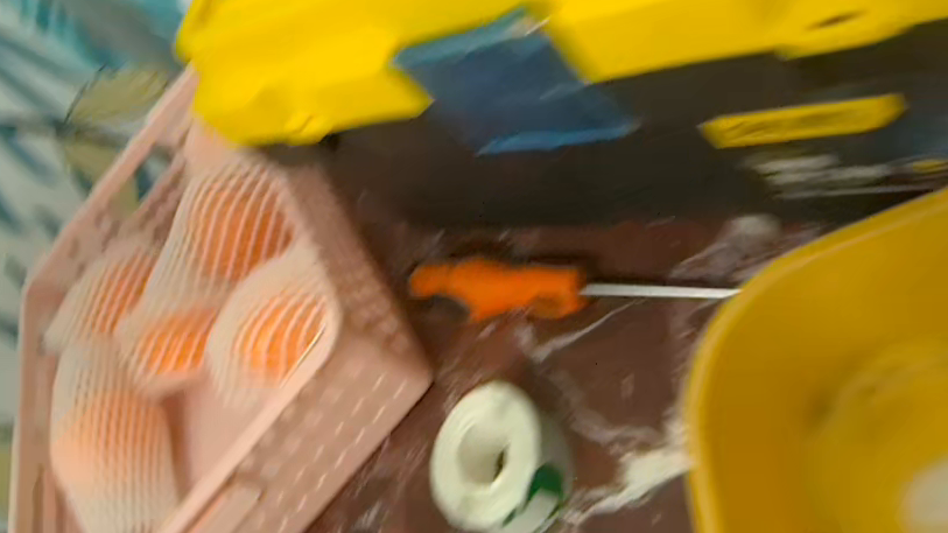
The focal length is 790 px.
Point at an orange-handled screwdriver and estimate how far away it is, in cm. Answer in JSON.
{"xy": [501, 287], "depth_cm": 37.0}
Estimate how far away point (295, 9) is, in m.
0.28
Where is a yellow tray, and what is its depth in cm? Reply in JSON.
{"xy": [843, 380], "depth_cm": 26.3}
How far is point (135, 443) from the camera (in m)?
0.50
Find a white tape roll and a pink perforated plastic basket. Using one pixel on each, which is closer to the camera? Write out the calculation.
White tape roll: pixel (501, 453), depth: about 32.9 cm
Pink perforated plastic basket: pixel (268, 462), depth: about 37.0 cm
Compare the depths: 32.9 < 37.0
Answer: white tape roll
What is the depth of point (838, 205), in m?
0.28
